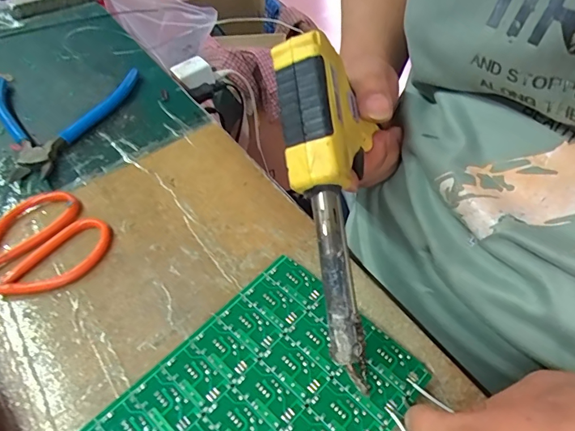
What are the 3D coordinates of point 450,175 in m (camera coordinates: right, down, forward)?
(0.096, -0.023, 0.240)

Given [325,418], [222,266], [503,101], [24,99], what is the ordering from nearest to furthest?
[325,418]
[503,101]
[222,266]
[24,99]

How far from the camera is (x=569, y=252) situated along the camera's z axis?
0.198 meters

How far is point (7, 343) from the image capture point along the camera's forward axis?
266 mm

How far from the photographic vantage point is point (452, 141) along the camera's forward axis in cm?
25.4

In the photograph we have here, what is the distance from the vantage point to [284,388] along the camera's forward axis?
0.722ft

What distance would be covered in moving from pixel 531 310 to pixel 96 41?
0.482 metres

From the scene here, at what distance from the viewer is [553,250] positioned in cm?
20.0

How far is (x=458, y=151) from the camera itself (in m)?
0.245

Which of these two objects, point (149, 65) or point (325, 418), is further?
point (149, 65)

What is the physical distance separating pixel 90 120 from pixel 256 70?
1.769 feet

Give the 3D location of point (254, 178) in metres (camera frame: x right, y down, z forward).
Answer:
(-0.025, -0.029, 0.335)

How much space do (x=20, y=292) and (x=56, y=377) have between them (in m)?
0.067

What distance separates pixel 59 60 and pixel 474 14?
0.402 metres

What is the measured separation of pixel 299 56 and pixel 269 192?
12.7cm

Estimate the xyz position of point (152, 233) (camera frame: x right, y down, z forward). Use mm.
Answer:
(-97, 13, 311)

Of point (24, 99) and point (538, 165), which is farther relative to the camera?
point (24, 99)

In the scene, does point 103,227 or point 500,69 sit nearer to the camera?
point 500,69

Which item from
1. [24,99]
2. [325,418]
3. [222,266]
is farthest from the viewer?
[24,99]

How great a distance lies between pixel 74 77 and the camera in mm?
438

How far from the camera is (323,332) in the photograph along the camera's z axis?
0.775 ft

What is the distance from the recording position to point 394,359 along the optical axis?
22.4 centimetres

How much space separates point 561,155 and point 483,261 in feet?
0.234
